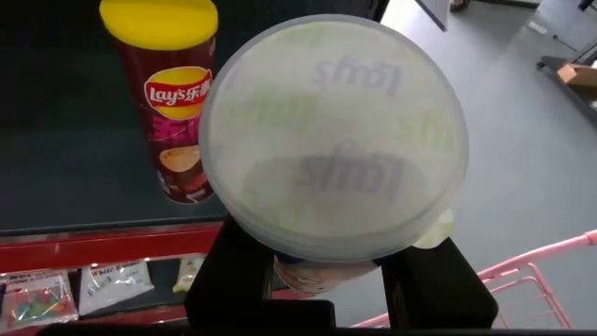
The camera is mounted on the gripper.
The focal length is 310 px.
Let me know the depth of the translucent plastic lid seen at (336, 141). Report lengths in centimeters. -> I'd say 7.2 cm.
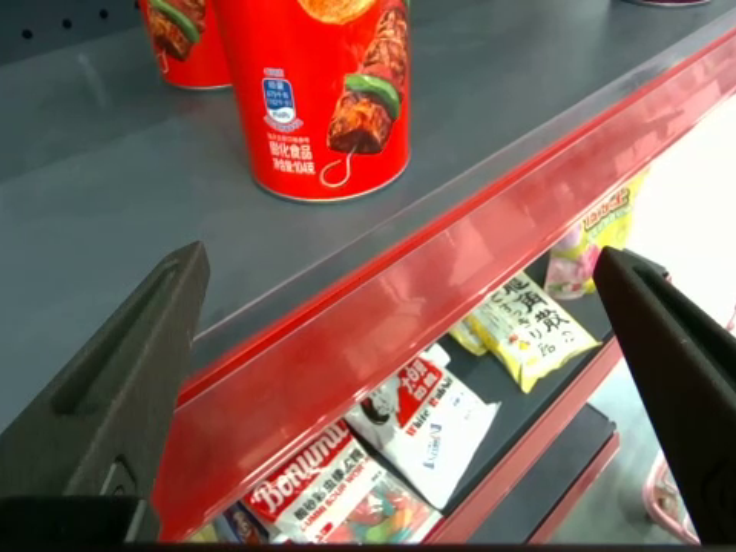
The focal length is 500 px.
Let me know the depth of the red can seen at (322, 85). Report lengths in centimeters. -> I'd say 16.4 cm.
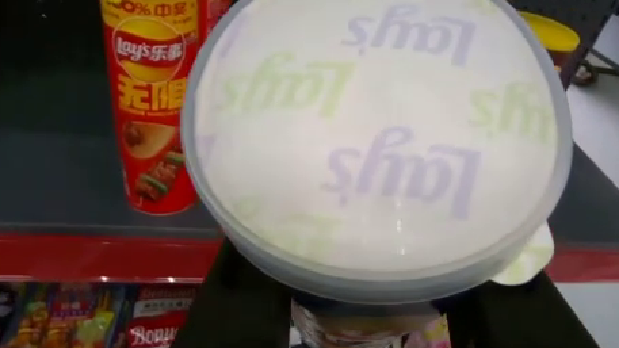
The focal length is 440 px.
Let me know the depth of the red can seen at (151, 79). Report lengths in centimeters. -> I'd say 32.6 cm.
